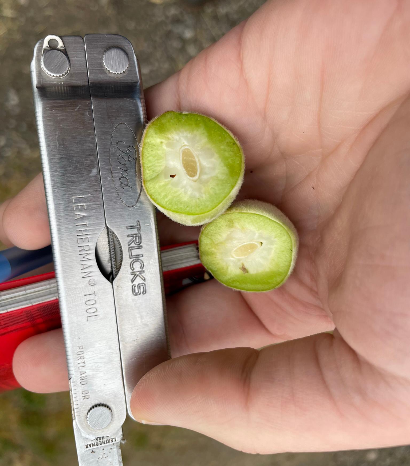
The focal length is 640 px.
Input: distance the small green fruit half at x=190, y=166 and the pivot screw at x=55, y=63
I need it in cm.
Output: 4.3 cm
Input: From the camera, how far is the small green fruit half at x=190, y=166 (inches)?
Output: 6.7 in
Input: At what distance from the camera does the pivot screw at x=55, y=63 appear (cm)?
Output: 16.2 cm
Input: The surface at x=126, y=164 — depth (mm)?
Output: 167 mm
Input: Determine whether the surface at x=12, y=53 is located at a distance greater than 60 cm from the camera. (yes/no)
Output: no
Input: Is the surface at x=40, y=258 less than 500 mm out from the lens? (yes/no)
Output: yes
